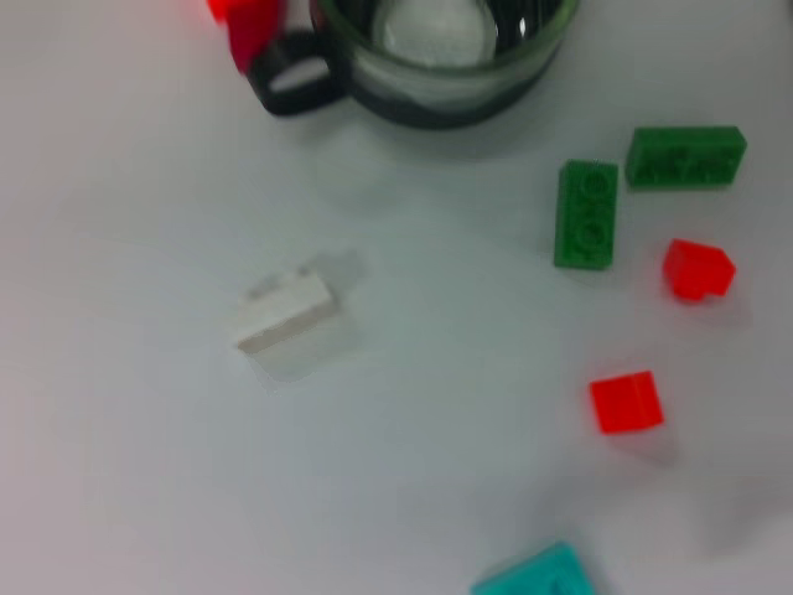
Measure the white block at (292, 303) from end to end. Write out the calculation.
Actual span ≈ 3.2 cm
Edges: (232, 334), (329, 285)
Apparent span = sqrt((329 - 232)^2 + (334 - 285)^2) = 109 px
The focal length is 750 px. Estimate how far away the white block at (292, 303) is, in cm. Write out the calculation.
Depth = focal length * actual span / apparent span = 750 * 3.2 / 109 = 22.0 cm
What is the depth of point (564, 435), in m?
0.224
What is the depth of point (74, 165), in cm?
23.1
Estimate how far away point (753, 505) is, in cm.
22.3
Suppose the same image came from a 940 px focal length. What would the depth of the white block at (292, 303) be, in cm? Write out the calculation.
Depth = focal length * actual span / apparent span = 940 * 3.2 / 109 = 27.6 cm
